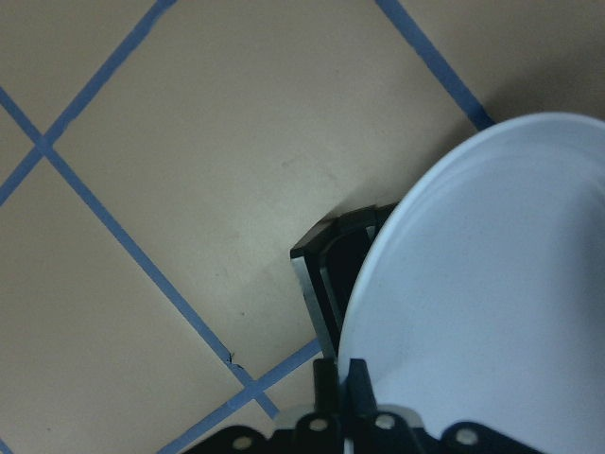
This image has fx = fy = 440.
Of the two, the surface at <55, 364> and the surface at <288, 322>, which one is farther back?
The surface at <55, 364>
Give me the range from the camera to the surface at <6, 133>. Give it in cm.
Approximately 31.8 centimetres
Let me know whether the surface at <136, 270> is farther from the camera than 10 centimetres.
Yes
